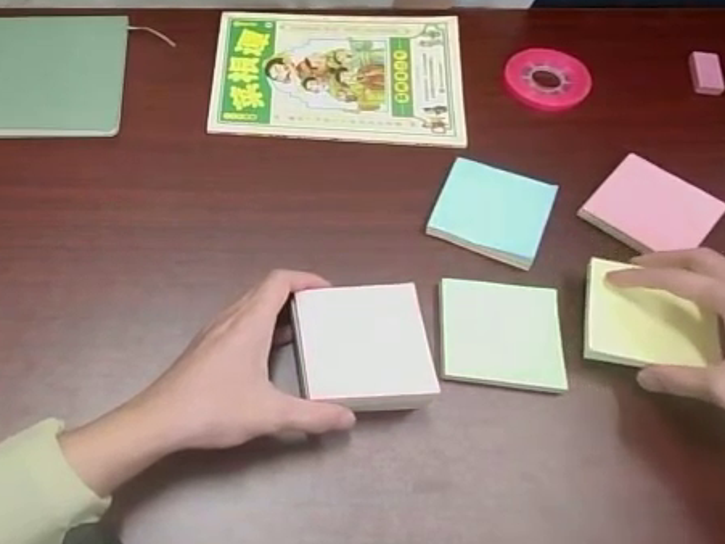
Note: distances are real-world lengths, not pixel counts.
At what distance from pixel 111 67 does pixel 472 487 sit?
1.448 feet

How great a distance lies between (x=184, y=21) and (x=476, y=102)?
26.8cm

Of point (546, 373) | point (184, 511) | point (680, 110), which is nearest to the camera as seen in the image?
point (184, 511)

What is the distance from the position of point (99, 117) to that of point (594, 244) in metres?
0.392

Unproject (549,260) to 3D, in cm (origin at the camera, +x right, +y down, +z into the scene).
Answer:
(12.9, -1.2, 58.9)

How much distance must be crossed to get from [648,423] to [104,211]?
15.61 inches

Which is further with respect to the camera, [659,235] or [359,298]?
[659,235]

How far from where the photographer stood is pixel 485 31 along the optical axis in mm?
698

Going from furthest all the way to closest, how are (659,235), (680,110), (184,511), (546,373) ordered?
(680,110)
(659,235)
(546,373)
(184,511)

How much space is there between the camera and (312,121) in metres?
0.617

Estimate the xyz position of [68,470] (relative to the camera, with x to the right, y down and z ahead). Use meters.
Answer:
(-0.147, 0.111, 0.384)

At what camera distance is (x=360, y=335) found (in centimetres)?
48.5

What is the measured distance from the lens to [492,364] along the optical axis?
54.4 cm

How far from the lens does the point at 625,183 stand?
62.4 cm

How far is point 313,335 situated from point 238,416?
0.079 meters

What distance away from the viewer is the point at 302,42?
649 millimetres

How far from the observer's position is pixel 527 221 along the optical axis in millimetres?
594

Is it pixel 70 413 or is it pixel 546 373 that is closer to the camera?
pixel 70 413

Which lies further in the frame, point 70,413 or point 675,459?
point 675,459

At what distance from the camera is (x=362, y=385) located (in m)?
0.479

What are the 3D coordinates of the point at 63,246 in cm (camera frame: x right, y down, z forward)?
(-21.9, -1.7, 53.7)

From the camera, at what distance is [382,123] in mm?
624

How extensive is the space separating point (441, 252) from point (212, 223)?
0.554 ft
